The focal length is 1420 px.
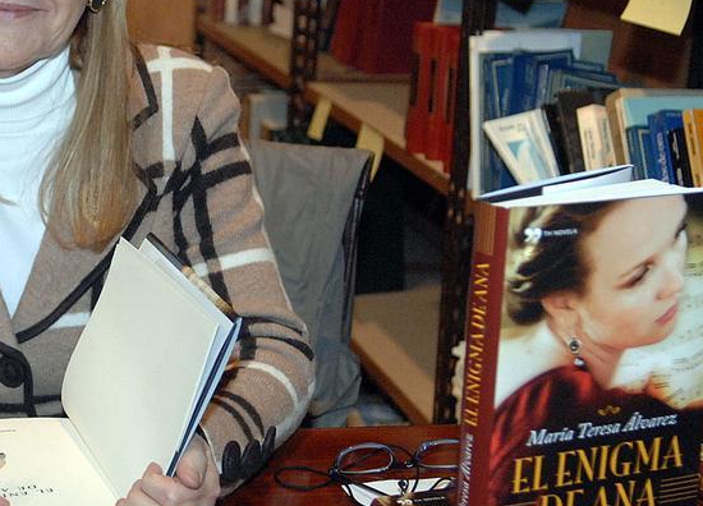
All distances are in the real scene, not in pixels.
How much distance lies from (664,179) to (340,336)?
1.70 feet

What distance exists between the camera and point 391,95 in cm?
305

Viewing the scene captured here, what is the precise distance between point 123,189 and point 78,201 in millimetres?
51

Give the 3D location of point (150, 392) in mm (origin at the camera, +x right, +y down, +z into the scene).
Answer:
(-161, 112, 1123)

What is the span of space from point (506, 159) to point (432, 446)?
686 mm

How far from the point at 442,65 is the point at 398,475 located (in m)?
1.22

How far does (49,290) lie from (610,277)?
0.79 metres

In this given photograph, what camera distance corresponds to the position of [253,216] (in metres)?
1.59

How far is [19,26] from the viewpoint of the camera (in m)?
1.50

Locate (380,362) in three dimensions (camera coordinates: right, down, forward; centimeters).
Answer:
(5, 20, 259)

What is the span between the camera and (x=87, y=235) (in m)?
1.54

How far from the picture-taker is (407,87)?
10.4ft

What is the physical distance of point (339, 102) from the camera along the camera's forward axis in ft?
9.64

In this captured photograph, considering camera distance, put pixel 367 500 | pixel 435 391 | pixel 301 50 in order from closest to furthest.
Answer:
pixel 367 500 → pixel 435 391 → pixel 301 50

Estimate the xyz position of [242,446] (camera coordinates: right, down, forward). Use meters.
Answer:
(-0.10, 0.18, 1.28)

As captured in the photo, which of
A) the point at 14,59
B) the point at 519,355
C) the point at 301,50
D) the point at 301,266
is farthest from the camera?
the point at 301,50

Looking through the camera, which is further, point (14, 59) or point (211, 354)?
point (14, 59)

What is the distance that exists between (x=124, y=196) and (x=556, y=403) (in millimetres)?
750

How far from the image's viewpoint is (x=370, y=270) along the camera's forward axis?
10.0ft

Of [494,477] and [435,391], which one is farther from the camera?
[435,391]

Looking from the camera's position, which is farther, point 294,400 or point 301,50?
point 301,50

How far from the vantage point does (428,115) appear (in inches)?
96.5

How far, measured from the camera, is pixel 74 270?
155 cm
